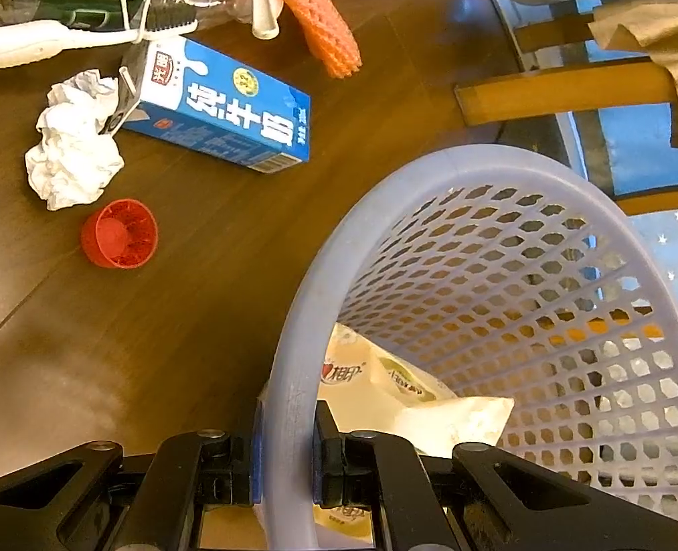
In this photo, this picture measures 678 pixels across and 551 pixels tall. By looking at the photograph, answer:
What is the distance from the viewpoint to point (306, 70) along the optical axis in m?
0.367

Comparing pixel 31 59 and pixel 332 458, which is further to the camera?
pixel 31 59

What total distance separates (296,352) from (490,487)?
0.204 feet

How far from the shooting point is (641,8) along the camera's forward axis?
396 mm

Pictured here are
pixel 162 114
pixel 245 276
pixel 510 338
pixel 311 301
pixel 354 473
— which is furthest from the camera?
pixel 245 276

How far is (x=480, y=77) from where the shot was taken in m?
0.640

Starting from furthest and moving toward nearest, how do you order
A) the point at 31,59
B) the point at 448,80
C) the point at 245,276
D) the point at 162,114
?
the point at 448,80 → the point at 245,276 → the point at 162,114 → the point at 31,59

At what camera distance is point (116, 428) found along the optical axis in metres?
0.241

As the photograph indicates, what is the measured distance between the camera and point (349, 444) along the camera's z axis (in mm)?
102

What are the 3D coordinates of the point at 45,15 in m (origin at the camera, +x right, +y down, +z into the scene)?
(-0.130, -0.123, 0.178)

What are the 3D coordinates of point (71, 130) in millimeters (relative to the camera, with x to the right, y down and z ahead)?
(-121, -69, 201)

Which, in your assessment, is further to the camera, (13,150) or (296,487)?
(13,150)

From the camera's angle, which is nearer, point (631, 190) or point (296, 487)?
point (296, 487)

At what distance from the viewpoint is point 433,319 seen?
271 millimetres

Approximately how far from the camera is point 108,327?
241mm

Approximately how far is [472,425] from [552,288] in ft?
0.276

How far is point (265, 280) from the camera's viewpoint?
1.074 feet

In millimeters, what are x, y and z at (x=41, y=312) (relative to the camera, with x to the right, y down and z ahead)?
(-144, 17, 213)

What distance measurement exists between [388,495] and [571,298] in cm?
19.5

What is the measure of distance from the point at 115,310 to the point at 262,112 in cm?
14.0

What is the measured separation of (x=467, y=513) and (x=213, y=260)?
0.245 m

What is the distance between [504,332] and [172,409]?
192mm

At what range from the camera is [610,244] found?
0.673 feet
